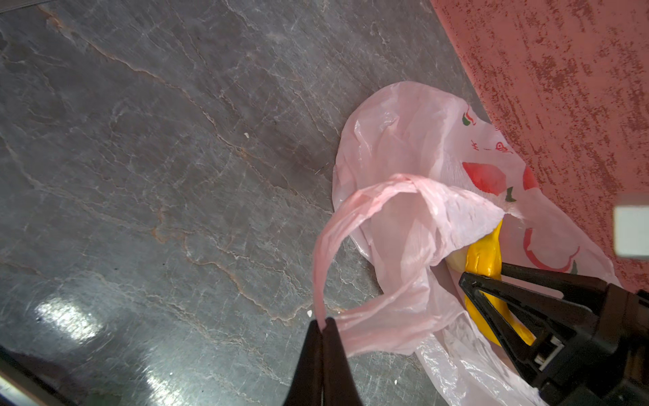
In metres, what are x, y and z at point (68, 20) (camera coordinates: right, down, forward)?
(-0.203, -0.135, 0.182)

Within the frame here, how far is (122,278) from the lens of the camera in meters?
0.177

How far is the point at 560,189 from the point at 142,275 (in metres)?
0.795

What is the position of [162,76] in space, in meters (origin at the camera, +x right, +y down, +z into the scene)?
(-0.146, -0.107, 0.209)

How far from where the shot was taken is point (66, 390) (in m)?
0.155

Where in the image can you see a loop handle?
(318, 267)

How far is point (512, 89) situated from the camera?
0.485 meters

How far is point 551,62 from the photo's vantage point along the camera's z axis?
426 millimetres

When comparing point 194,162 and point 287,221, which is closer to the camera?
point 194,162

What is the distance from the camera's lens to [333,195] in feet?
0.922

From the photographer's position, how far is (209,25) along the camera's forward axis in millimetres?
237

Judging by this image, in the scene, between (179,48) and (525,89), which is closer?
(179,48)

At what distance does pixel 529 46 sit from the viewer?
0.432m

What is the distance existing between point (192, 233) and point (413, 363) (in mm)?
313

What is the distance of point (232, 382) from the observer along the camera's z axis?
0.665ft

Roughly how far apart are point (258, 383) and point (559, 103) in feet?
2.208

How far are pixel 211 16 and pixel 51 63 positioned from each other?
0.139 m

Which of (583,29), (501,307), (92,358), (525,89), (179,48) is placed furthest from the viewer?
(525,89)
